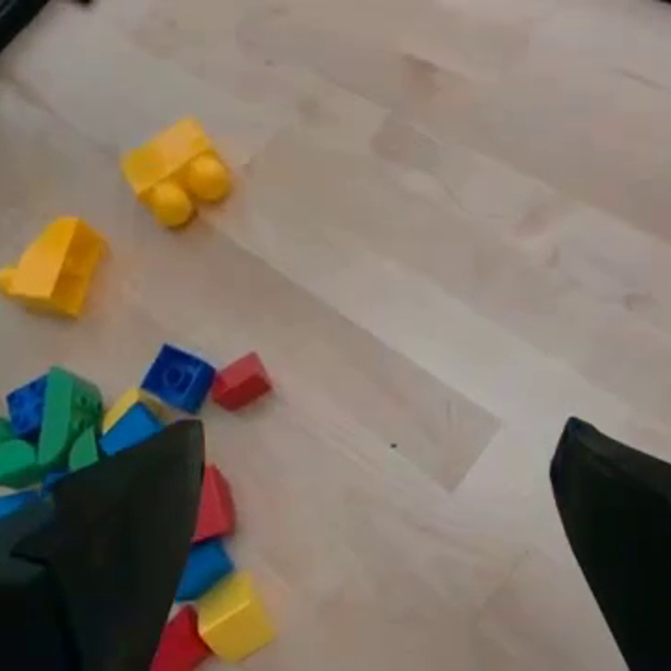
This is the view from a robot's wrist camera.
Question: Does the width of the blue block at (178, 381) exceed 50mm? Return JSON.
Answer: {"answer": false}

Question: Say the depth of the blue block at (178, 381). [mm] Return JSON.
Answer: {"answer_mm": 373}

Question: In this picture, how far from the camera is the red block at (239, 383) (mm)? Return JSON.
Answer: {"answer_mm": 358}

